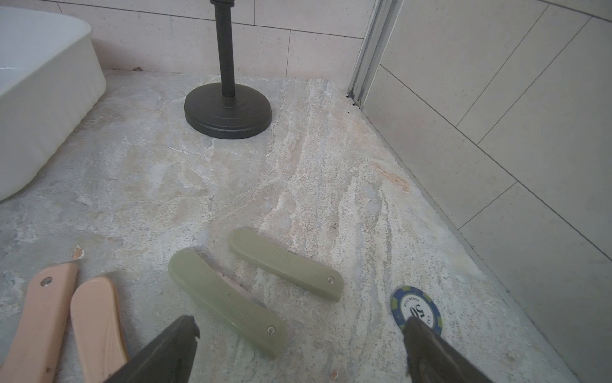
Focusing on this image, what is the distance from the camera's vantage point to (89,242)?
0.17 meters

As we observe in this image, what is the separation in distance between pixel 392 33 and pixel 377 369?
0.46 m

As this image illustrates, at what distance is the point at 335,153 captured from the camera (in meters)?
0.30

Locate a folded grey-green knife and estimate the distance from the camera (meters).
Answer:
(228, 298), 0.152 meters

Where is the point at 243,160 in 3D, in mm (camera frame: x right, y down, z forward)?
(-66, -44, 258)

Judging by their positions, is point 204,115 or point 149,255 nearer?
point 149,255

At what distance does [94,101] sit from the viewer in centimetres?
27.0

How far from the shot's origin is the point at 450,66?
0.30m

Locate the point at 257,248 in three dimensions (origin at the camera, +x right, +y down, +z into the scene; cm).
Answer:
(-3.4, 3.7, 18.0)

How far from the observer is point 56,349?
0.13m

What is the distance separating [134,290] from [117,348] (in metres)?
0.03

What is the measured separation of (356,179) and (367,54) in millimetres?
290

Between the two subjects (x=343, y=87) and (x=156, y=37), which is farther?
(x=343, y=87)

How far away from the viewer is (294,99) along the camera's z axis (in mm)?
370

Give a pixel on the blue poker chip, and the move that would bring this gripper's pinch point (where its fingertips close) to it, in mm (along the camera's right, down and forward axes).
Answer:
(415, 308), offset (97, 33, 83)

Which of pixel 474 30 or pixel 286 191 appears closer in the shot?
pixel 286 191

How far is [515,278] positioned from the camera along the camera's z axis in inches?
9.49

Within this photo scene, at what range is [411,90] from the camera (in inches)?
14.00
